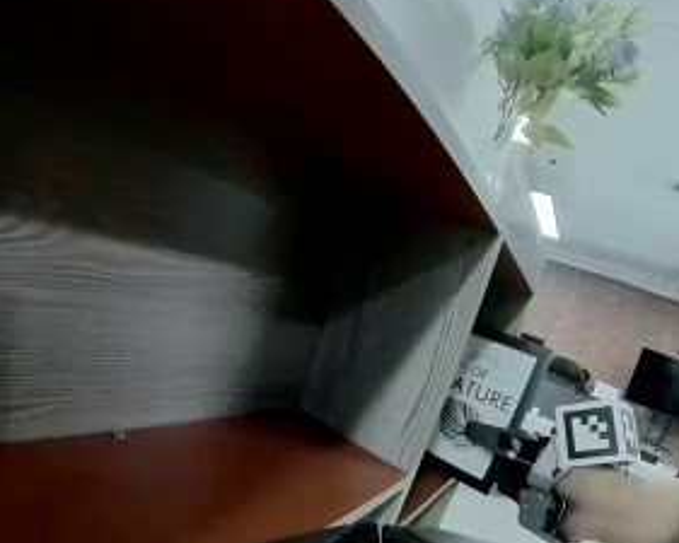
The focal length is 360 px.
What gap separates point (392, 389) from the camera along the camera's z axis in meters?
0.281

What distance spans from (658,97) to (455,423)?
2549 millimetres

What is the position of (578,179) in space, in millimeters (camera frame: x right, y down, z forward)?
(2175, -940, 3012)

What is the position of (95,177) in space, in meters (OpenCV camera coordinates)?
(-0.123, -0.052, 0.174)

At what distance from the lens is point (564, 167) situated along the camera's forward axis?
2.961m

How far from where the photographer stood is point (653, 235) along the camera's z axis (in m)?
3.070

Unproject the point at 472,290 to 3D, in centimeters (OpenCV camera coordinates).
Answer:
(9.9, 1.2, 26.2)

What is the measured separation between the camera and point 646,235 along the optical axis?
3163 millimetres

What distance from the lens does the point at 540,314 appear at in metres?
4.091

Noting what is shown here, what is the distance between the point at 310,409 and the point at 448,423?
0.224 m

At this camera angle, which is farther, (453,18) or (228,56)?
(453,18)

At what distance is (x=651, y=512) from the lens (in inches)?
8.70

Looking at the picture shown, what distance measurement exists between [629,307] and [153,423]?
4.905 metres

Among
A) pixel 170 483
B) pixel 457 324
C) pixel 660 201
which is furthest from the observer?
pixel 660 201

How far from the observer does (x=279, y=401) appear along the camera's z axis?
312mm

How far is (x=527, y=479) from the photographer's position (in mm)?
306

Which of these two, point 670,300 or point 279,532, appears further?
point 670,300

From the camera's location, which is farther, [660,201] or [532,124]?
[660,201]

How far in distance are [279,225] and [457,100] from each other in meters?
0.296

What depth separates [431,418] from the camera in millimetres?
260

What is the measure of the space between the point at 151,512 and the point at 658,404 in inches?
196.43

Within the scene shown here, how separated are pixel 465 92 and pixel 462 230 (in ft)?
0.852

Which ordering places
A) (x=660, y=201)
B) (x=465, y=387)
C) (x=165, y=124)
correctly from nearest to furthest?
(x=165, y=124) < (x=465, y=387) < (x=660, y=201)
